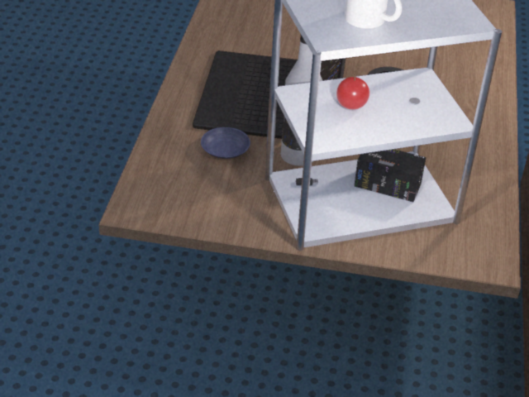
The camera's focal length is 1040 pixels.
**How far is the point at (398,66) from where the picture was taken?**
About 2.51 m.

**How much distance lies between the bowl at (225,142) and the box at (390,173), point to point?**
roughly 0.38 m

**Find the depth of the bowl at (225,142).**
I'd estimate 2.24 m.

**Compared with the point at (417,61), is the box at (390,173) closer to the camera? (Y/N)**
Y.

